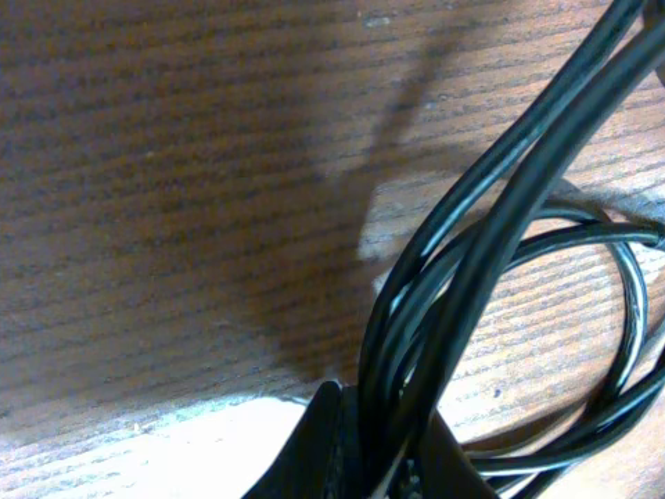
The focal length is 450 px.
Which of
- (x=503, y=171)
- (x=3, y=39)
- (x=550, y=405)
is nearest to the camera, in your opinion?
(x=3, y=39)

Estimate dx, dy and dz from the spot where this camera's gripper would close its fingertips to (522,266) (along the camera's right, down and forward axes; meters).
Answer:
(0.038, -0.030, 0.009)

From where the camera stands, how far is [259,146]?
0.079 m

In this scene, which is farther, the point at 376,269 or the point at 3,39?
the point at 376,269

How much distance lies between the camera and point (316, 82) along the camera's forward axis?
78 mm

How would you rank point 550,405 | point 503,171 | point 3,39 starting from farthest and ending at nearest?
point 550,405
point 503,171
point 3,39

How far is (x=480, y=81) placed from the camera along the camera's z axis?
0.279 feet

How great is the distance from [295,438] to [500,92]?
7.4 centimetres

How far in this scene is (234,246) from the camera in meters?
0.084

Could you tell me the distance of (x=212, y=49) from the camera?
7.2 centimetres

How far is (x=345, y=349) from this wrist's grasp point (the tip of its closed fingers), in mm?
13

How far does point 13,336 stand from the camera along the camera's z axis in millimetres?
80

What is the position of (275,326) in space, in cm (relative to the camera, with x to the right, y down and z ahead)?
(-1.1, 1.5, 9.2)

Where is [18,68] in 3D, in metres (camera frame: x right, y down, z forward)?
(-0.044, -0.026, 0.067)

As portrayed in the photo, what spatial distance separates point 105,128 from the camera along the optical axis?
0.238ft

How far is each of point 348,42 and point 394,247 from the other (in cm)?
4.0

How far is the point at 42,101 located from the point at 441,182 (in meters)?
0.068

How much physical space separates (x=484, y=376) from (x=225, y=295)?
6.9cm

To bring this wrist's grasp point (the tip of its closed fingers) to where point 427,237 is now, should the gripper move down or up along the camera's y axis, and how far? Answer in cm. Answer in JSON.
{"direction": "up", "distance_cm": 3.6}

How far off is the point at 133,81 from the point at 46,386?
0.183 feet

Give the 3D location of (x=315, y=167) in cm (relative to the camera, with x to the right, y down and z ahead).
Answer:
(-0.3, -1.5, 8.3)

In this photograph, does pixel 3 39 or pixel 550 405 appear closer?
pixel 3 39

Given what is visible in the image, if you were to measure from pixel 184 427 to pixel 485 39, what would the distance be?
0.097 m

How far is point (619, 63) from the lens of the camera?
0.215 feet

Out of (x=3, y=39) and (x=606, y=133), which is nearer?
(x=3, y=39)

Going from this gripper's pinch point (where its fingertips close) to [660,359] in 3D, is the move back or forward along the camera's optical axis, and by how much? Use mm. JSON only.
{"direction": "forward", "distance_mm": 32}

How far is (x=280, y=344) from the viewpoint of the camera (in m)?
0.094
